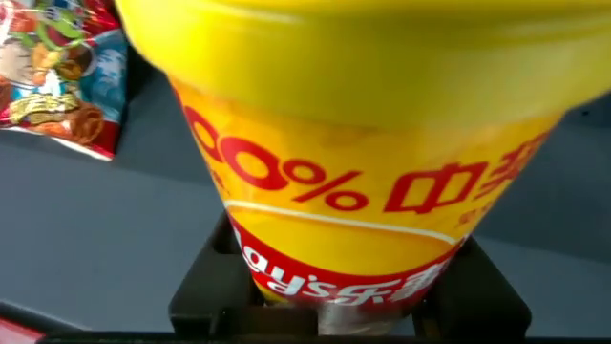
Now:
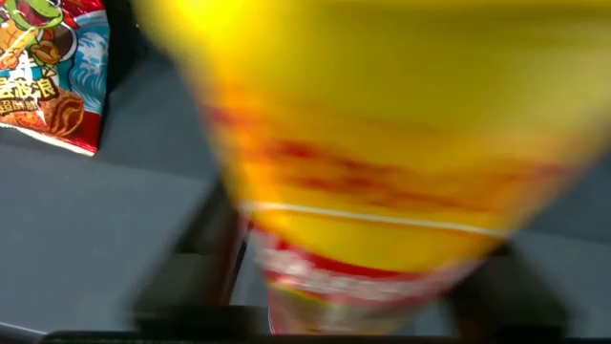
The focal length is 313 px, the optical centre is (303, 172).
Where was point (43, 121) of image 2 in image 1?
[67, 131]
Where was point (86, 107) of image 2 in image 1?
[105, 117]
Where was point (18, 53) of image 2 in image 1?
[46, 71]
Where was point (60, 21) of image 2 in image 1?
[81, 41]
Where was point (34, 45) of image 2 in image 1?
[60, 64]
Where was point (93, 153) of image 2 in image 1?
[110, 159]
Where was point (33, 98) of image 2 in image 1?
[59, 111]
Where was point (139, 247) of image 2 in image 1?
[143, 246]
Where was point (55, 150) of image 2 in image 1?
[79, 156]
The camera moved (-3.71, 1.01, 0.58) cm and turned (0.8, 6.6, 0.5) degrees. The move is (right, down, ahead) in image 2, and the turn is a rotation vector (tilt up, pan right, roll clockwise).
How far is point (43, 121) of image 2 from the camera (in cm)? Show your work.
Match in image 1: (67, 131)
Lens distortion: small
Corrected for the turn = (67, 131) rotated by (-0.8, -6.6, -0.5) degrees = (5, 134)
Parallax in x = 5 − 43 = -38 px
Pixels from centre = 5 − 303 = -298 px
Depth = (focal length × move right − pixels from centre × move ahead) ÷ parallax = (313 × (-3.71) − (-298) × 0.58) ÷ (-38) = (-1161.23 − (-172.84)) ÷ (-38) = -988.39 ÷ (-38) = 26.0 cm
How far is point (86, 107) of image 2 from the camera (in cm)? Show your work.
Match in image 1: (105, 117)
Lens distortion: small
Corrected for the turn = (105, 117) rotated by (-0.8, -6.6, -0.5) degrees = (50, 119)
Parallax in x = 50 − 86 = -36 px
Pixels from centre = 50 − 303 = -253 px
Depth = (focal length × move right − pixels from centre × move ahead) ÷ parallax = (313 × (-3.71) − (-253) × 0.58) ÷ (-36) = (-1161.23 − (-146.74)) ÷ (-36) = -1014.49 ÷ (-36) = 28.2 cm
